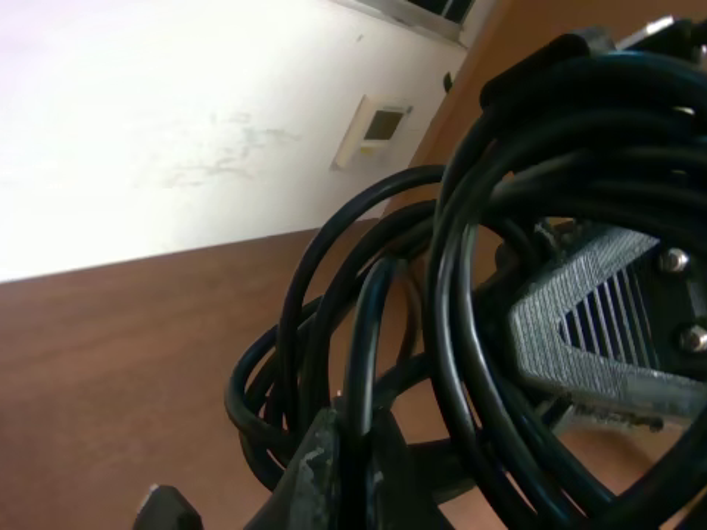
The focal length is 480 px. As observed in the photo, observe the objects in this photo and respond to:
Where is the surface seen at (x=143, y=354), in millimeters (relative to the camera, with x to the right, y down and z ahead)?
(-226, 96, 517)

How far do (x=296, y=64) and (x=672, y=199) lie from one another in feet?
1.868

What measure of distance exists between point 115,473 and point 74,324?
0.176 metres

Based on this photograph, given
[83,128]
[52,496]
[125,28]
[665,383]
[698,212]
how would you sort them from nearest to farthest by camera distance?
[698,212]
[665,383]
[52,496]
[125,28]
[83,128]

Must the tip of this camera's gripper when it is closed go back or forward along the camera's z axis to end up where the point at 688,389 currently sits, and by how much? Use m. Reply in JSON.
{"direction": "forward", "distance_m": 0.020}

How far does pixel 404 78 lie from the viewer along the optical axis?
2.527 feet

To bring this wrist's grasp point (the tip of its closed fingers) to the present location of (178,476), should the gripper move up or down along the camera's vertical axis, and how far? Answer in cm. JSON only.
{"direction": "down", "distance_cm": 15.7}

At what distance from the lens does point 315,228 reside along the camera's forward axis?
0.878 metres

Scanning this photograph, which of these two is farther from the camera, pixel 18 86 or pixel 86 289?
pixel 86 289

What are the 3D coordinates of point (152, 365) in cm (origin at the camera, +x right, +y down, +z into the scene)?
(-21.3, 10.7, 51.0)

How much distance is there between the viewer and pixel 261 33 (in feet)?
1.740

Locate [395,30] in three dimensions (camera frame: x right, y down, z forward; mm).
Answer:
(60, -336, 681)

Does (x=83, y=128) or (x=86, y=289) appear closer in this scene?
(x=83, y=128)

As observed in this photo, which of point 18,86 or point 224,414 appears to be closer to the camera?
point 18,86

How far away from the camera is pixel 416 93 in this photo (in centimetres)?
82.0

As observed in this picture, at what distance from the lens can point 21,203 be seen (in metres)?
0.467

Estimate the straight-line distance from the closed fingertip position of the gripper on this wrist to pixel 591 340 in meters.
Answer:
0.060

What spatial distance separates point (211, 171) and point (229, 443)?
331 mm

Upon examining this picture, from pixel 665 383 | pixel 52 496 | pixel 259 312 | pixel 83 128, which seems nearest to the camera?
pixel 665 383

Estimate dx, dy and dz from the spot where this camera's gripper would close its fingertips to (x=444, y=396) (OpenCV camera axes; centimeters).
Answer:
(1.8, -0.7, 0.3)

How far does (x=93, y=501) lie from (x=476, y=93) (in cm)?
82.2

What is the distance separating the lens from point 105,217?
545 millimetres

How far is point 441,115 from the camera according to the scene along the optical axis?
915mm

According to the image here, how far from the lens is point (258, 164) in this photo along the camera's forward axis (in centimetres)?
66.4

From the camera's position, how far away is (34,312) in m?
0.498

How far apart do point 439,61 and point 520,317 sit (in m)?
0.798

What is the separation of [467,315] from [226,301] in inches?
22.39
